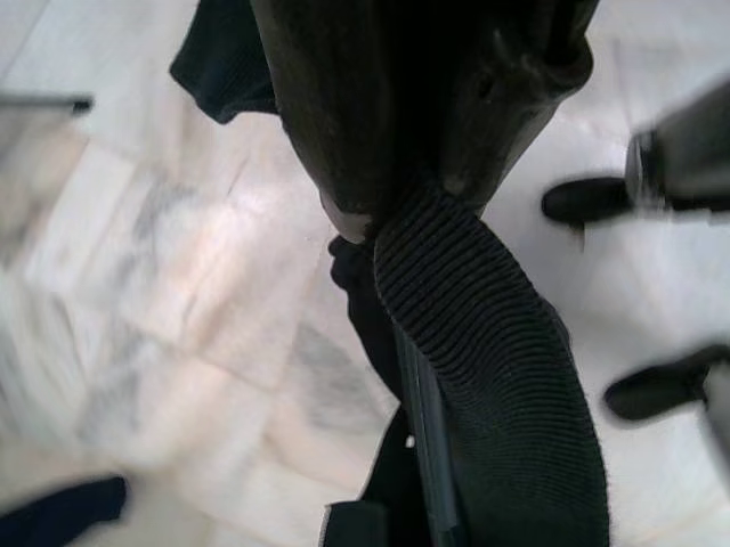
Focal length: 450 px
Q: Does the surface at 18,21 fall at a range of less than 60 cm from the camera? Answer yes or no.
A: No.
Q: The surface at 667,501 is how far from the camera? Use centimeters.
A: Around 65.3 cm.
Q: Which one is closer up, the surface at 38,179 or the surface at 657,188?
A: Going with the surface at 657,188.
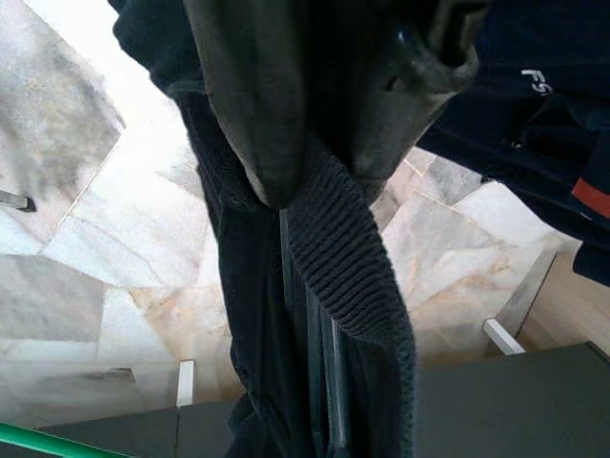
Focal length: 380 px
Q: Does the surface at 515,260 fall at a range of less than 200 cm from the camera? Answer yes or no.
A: Yes.
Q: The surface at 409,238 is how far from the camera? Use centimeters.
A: Around 106.3 cm.
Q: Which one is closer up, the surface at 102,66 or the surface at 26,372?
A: Going with the surface at 102,66.
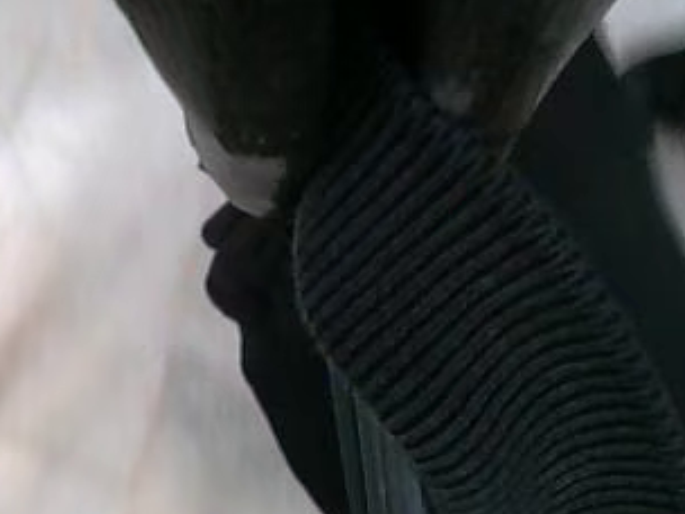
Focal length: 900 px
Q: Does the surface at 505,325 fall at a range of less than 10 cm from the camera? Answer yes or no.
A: Yes.
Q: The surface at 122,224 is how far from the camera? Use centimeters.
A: Around 79.6 cm.
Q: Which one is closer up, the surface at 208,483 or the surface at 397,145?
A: Going with the surface at 397,145.
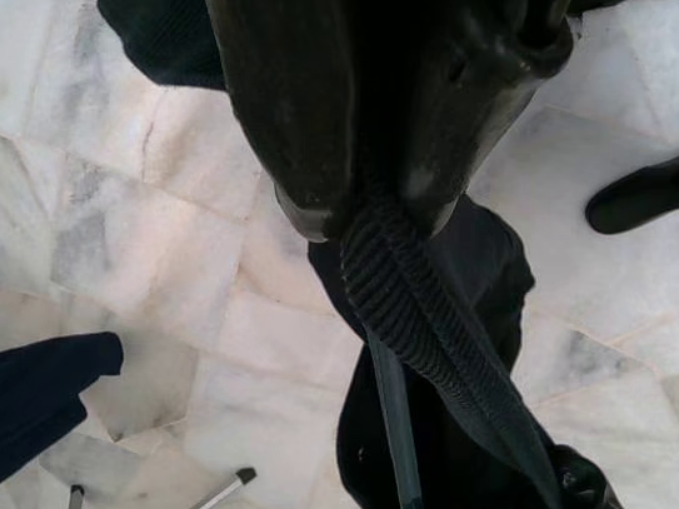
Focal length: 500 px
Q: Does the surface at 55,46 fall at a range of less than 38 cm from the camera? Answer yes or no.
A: No.
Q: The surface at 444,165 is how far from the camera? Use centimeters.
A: Around 6.7 cm.
